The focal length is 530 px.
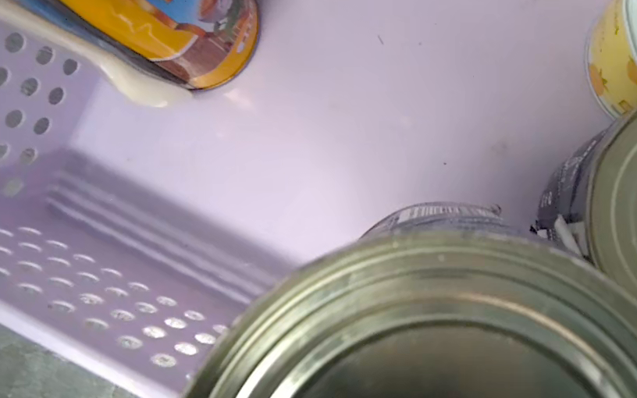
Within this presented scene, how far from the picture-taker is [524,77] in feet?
0.81

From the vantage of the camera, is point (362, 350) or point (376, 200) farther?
point (376, 200)

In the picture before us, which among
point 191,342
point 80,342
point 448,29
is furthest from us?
point 448,29

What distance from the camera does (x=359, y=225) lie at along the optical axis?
0.867 feet

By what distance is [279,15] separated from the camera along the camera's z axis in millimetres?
281

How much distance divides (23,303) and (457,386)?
7.41 inches

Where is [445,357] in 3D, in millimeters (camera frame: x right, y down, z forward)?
(19, 22, 77)

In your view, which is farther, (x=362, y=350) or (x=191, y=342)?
(x=191, y=342)

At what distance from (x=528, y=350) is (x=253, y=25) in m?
0.23

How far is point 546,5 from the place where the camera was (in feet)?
0.81

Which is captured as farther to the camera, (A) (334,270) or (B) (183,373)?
(B) (183,373)

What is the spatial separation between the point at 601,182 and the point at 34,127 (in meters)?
0.25

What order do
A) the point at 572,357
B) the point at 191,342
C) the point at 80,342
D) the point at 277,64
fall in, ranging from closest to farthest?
the point at 572,357
the point at 80,342
the point at 191,342
the point at 277,64

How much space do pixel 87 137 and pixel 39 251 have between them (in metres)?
0.06

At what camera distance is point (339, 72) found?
27.1 cm

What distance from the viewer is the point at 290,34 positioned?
27.9cm

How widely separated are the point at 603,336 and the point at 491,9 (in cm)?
21.8

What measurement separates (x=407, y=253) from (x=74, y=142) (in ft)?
0.84

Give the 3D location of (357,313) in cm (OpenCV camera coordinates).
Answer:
(0.6, 1.6, 7.9)

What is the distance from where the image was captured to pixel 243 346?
0.08m

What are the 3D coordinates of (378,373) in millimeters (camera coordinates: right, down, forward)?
(10, 24, 79)

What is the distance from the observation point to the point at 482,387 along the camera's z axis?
75 mm

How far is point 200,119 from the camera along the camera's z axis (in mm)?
288
